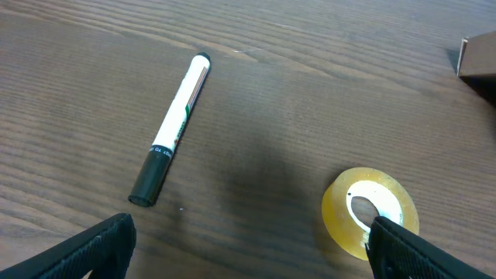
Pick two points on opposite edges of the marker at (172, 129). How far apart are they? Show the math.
Real size ≈ 1.5 cm
Edge pixels: (161, 124), (180, 133)
Size in pixels = √((180 - 161)² + (133 - 124)²) = 21 px
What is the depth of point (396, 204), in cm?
15.9
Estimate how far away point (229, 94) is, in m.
0.219
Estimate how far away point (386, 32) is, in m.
0.294
